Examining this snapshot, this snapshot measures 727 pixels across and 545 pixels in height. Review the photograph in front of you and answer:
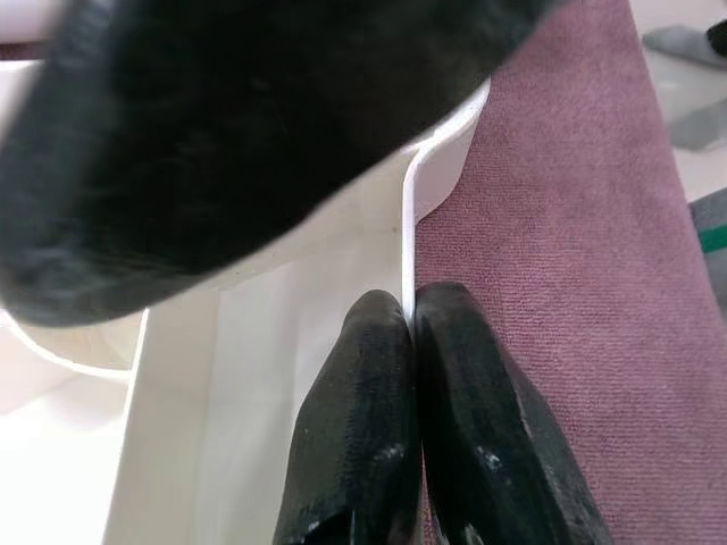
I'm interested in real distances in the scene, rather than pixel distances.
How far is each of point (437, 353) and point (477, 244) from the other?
0.14 m

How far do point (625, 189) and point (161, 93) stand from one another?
196 mm

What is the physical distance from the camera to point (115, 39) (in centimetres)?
7.8

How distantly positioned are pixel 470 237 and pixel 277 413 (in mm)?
108

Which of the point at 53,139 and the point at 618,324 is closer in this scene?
the point at 53,139

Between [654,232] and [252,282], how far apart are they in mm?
173

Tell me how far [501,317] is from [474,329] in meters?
0.12

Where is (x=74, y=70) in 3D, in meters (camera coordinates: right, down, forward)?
(-0.050, -0.035, 0.078)

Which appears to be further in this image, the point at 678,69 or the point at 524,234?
the point at 678,69

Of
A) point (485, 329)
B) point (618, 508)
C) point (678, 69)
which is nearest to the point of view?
point (485, 329)

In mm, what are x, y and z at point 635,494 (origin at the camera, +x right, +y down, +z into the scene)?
(92, 76, 159)

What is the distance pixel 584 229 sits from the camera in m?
0.20

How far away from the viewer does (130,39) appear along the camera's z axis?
0.08m

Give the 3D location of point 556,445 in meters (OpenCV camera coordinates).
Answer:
(0.024, 0.022, 0.058)

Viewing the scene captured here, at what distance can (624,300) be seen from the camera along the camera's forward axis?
0.19 metres

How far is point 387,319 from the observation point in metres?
0.08

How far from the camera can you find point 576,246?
7.75 inches

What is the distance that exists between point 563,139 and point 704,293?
0.09 metres

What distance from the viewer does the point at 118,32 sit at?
0.257 feet

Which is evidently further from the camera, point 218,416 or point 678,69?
point 678,69

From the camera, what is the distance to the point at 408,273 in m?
0.10

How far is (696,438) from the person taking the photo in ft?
0.54

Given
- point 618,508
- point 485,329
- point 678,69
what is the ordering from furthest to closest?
point 678,69 > point 618,508 > point 485,329
